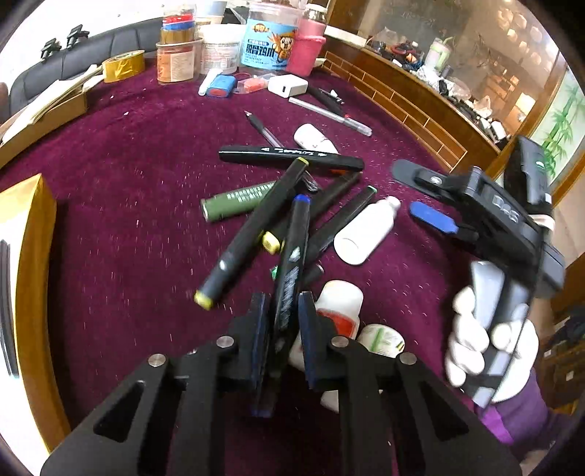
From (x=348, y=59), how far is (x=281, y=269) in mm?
1281

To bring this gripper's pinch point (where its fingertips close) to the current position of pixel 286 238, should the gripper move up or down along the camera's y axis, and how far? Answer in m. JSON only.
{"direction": "up", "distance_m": 0.037}

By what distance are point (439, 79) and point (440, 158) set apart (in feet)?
1.158

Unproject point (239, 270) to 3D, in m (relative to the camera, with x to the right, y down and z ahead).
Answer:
(-0.030, 0.021, 0.160)

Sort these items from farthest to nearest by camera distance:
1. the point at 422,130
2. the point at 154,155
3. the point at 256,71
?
the point at 422,130
the point at 256,71
the point at 154,155

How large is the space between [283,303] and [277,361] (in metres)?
0.032

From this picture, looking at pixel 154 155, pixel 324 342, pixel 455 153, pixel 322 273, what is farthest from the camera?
pixel 455 153

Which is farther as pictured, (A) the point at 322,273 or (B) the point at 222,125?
(B) the point at 222,125

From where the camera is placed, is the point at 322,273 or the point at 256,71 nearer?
the point at 322,273

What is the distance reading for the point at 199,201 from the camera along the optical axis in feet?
0.604

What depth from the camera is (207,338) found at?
0.426 feet

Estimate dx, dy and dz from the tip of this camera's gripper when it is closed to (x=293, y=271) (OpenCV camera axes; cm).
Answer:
(0.7, -1.7, 0.1)

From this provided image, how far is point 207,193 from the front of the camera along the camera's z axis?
0.623 ft

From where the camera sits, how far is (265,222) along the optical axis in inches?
6.54

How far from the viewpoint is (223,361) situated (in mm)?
70

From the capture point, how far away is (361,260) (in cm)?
17.1

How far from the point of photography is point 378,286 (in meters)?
0.178

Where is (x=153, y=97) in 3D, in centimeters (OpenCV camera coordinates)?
(-20.6, -23.0, 26.5)

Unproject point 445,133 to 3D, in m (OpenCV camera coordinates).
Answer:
(0.656, -0.431, 0.651)

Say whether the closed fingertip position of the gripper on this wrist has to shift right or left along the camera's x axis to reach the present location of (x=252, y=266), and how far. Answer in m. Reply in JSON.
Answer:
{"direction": "left", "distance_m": 0.021}

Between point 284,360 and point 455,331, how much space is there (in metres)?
0.154

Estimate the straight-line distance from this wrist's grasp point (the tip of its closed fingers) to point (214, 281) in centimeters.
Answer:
4.5

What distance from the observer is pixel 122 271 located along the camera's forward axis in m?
0.136

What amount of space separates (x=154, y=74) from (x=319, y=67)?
0.390 m

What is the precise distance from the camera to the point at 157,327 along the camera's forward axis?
0.124 m

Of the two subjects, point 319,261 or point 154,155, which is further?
point 154,155

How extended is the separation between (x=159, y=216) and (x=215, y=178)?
0.064 metres
